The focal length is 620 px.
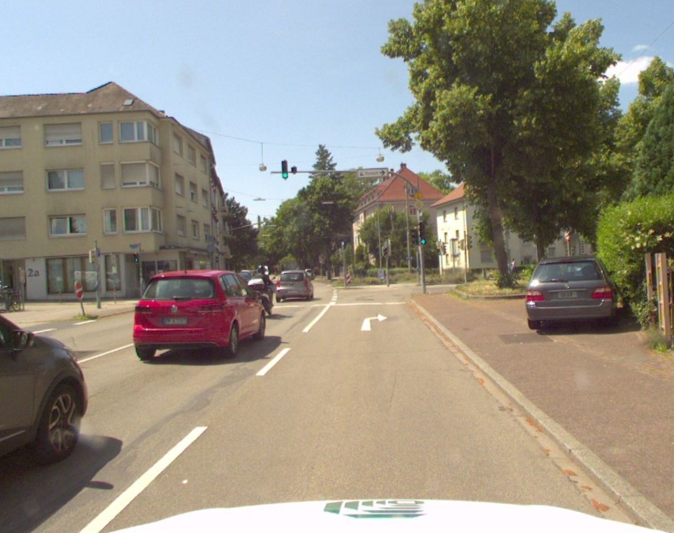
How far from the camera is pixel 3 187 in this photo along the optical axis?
41558 millimetres

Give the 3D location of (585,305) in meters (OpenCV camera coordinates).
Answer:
(4.79, 0.74, 11.63)

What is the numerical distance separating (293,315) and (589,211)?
16.1 m

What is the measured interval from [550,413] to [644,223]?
7052 millimetres

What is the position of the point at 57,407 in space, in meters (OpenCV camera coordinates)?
(-2.32, 1.16, 5.28)

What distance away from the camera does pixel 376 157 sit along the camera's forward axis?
3853 centimetres

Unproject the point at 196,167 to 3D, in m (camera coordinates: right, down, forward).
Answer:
(-11.41, -8.04, 51.48)

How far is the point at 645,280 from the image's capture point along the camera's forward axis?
1166cm

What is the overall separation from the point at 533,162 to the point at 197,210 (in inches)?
1361

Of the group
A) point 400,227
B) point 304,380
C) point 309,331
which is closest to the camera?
point 304,380

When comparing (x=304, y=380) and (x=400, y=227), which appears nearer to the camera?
(x=304, y=380)

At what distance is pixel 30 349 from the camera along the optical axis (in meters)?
4.85

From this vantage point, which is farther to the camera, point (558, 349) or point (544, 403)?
point (558, 349)

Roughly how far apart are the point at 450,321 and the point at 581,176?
17.4 m

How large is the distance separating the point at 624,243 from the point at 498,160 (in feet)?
37.6

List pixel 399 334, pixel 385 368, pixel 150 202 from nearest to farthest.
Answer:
pixel 385 368 → pixel 399 334 → pixel 150 202

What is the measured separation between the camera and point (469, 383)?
315 inches

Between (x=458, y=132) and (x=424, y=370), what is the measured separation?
42.8ft

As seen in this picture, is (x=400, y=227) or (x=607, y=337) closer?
(x=607, y=337)

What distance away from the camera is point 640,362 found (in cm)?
832

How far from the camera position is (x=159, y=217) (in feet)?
143

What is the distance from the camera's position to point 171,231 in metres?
43.7

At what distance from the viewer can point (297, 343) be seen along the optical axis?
13.0 metres
